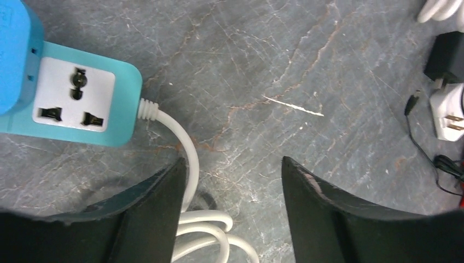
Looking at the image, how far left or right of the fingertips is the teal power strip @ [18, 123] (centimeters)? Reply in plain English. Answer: With respect to the gripper tips, the lateral displacement of the teal power strip @ [18, 123] is 10.6 centimeters to the left.
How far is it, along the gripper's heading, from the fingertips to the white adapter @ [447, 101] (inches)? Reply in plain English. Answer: For the fingertips to be even with the white adapter @ [447, 101], the arm must advance 4.7 inches.
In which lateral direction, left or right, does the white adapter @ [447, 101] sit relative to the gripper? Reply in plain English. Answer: To center on the white adapter @ [447, 101], the arm must translate right.
